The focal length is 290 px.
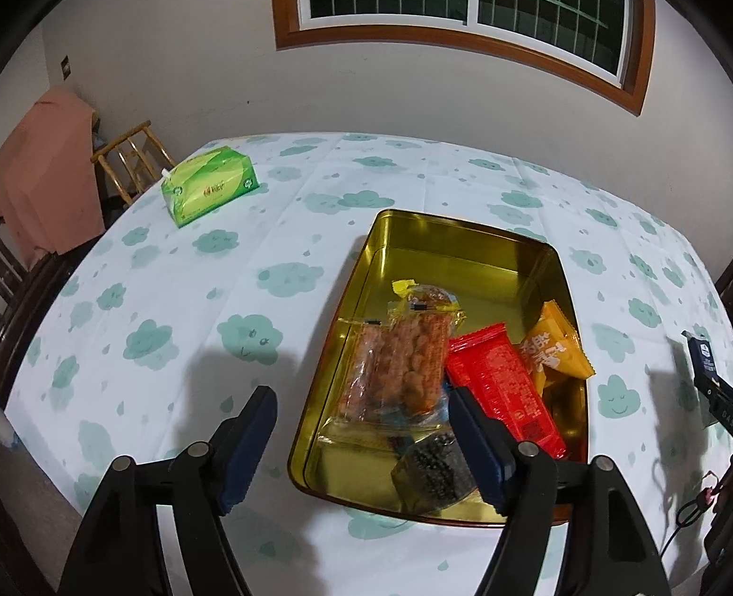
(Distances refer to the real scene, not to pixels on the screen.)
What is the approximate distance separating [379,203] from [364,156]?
0.15 m

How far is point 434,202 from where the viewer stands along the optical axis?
35.6 centimetres

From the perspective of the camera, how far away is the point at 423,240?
27.4 cm

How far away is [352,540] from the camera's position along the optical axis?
0.14m

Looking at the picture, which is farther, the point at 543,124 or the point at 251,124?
the point at 251,124

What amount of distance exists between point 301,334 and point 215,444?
0.16 m

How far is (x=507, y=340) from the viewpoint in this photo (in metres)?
0.19

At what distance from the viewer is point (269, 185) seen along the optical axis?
1.292ft

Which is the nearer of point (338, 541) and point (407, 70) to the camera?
point (338, 541)

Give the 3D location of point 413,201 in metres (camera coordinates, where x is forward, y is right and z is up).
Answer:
(0.357, 0.060, 0.124)

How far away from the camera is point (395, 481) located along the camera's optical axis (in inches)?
6.24

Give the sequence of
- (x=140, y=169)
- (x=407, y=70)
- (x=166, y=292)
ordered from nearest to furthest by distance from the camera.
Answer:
(x=166, y=292) → (x=407, y=70) → (x=140, y=169)

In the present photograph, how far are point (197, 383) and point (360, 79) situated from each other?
1182mm

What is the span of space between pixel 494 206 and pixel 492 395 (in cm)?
28.7

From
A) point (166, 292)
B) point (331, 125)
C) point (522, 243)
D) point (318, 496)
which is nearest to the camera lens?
point (318, 496)

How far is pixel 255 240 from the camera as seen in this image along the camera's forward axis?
312 millimetres

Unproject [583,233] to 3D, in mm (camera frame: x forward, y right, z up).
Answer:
(334, 318, 100)

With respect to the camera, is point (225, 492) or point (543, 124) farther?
point (543, 124)

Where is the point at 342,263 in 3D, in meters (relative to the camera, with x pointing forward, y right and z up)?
(0.285, -0.024, 0.033)

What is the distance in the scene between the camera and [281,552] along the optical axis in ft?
0.42

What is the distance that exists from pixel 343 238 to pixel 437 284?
4.41 inches

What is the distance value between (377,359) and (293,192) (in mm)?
285

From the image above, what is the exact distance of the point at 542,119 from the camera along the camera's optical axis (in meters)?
0.84
